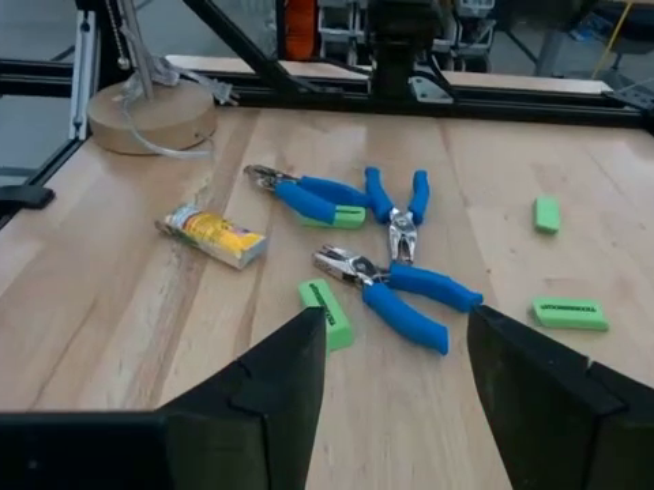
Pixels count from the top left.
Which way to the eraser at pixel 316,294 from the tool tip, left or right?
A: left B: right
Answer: A
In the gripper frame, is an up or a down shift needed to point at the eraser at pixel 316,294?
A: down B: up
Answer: A
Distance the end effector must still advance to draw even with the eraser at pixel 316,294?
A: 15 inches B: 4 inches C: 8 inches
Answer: C
